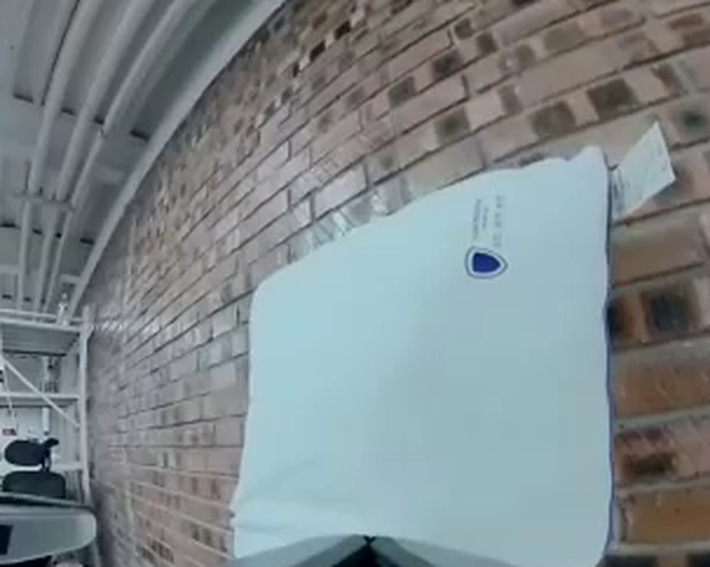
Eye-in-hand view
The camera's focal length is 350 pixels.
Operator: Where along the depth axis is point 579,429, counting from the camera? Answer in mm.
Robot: Around 177 mm.
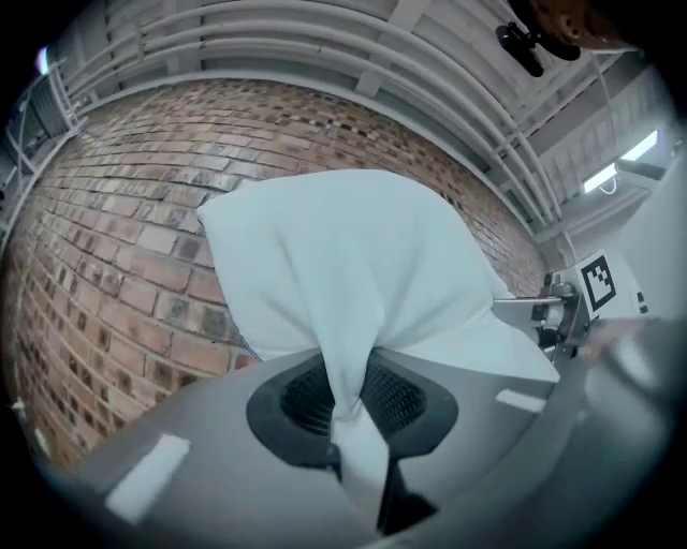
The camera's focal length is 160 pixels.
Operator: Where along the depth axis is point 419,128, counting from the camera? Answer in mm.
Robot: Around 882 mm.
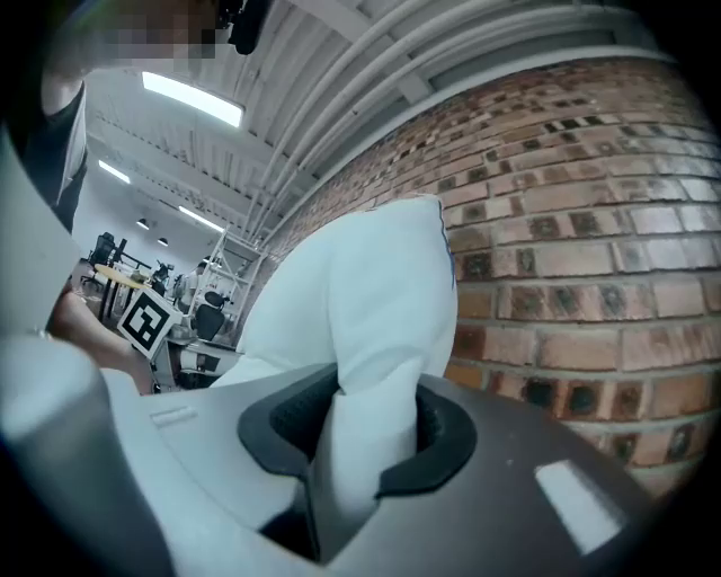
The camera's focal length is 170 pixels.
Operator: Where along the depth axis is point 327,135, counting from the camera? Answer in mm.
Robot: Around 1042 mm.
